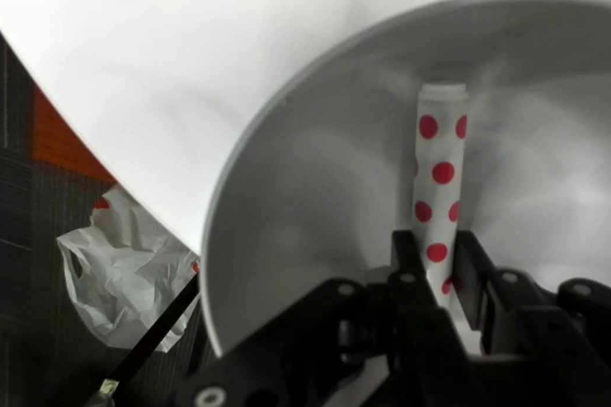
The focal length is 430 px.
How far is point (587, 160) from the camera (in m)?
0.17
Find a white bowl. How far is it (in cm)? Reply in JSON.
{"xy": [303, 193], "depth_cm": 14.4}
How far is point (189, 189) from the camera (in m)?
0.18
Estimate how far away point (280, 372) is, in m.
0.09
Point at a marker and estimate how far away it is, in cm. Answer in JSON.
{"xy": [442, 152], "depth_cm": 14.5}
